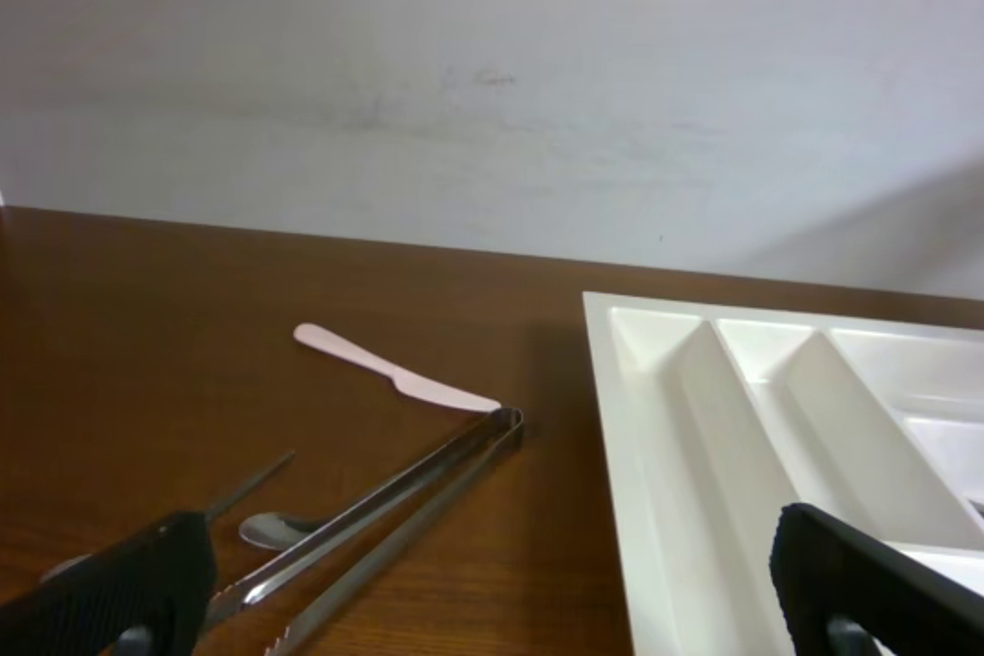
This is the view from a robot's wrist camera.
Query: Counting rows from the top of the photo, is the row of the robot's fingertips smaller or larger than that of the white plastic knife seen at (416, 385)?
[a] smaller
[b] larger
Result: [b]
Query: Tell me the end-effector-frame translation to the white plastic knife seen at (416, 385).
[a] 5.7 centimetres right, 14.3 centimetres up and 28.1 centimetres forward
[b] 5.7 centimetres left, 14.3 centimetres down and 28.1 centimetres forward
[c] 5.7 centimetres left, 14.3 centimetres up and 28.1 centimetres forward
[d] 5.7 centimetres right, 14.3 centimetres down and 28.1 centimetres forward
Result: [b]
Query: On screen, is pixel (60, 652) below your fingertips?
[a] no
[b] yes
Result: [b]
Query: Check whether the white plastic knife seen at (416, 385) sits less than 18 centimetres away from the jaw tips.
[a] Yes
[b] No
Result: [b]
